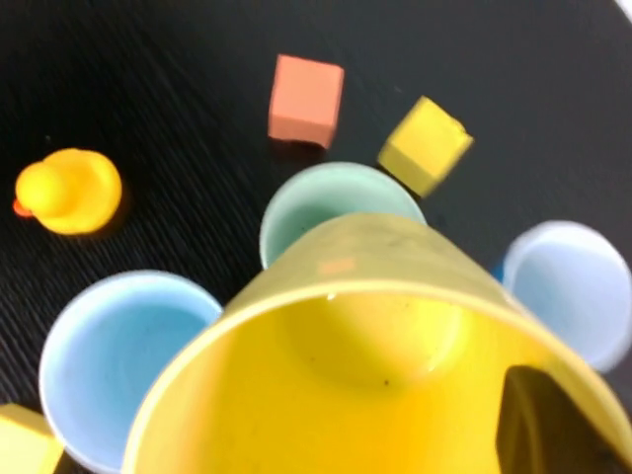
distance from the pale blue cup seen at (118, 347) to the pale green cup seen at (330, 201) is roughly 5.0 inches
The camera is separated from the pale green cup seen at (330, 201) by 12.0 inches.
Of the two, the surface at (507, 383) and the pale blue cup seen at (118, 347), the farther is the pale blue cup seen at (118, 347).
